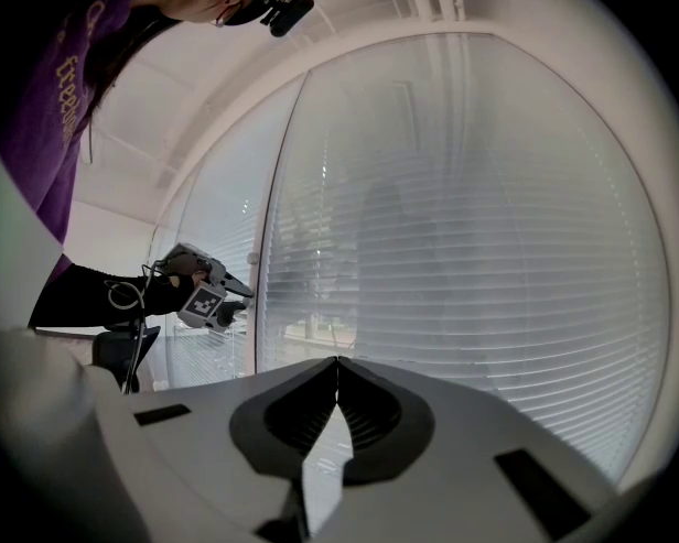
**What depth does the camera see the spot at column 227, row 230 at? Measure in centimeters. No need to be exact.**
The estimated depth of the spot at column 227, row 230 from the camera is 53 cm.

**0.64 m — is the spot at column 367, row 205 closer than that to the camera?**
yep

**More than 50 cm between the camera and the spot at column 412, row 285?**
nope

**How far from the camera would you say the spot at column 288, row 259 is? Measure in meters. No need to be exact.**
In this image, the depth of the spot at column 288, row 259 is roughly 0.37 m.

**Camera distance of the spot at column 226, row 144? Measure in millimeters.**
The spot at column 226, row 144 sits 834 mm from the camera.

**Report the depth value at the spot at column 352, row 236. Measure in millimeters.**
From where the picture was taken, the spot at column 352, row 236 is about 304 mm away.

